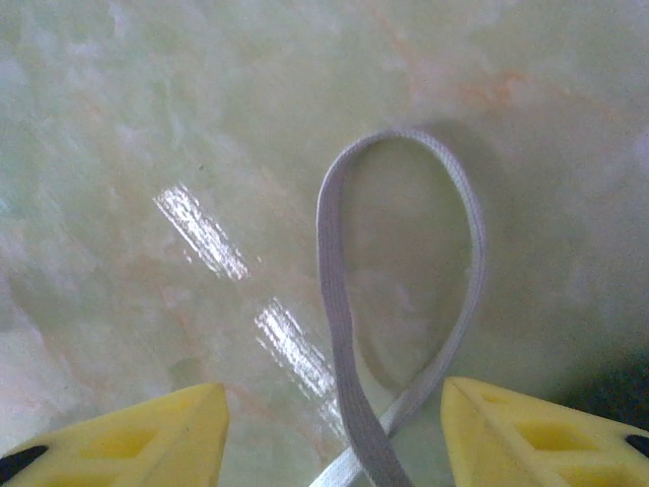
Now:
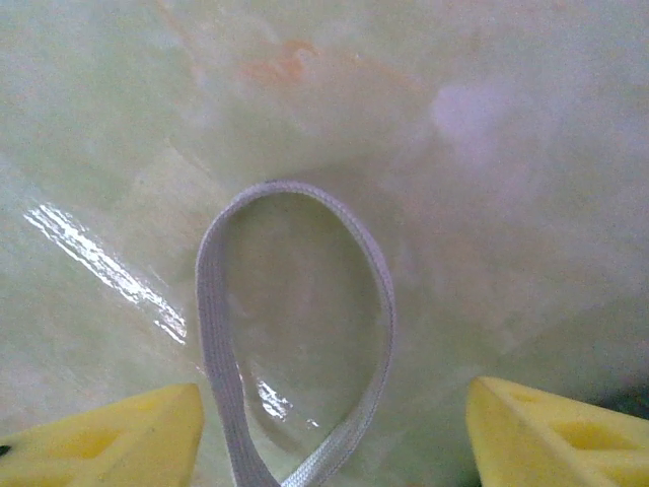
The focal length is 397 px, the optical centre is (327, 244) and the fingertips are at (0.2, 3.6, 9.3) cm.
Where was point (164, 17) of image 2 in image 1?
[398, 48]
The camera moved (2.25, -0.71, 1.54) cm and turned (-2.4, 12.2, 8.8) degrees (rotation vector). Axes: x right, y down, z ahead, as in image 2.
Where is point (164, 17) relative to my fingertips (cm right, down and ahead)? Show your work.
Match in image 1: (398, 48)
Lens distortion: small
Corrected for the turn = (398, 48) rotated by (2.4, -12.2, -8.8) degrees = (281, 26)
Shift in x = 281 - 164 = 117 px
Pixels from centre = 281 - 327 = -46 px
Depth = (focal length × move right - pixels from centre × move ahead) / shift = (397 × 2.25 - (-46) × 1.54) / 117 = (893.25 - (-70.84)) / 117 = 964.09 / 117 = 8.2 cm
Right of the camera = (x - centre x) × depth / focal length = (164 - 327) × 8.2 / 397 = -3.4 cm
Down from the camera = (y - centre y) × depth / focal length = (17 - 244) × 8.2 / 397 = -4.7 cm
Offset = (right, down, depth) - fingertips = (-3.4, -4.7, 8.2) - (0.2, 3.6, 9.3) = (-3.6, -8.3, -1.1) cm
Between the fingers? no
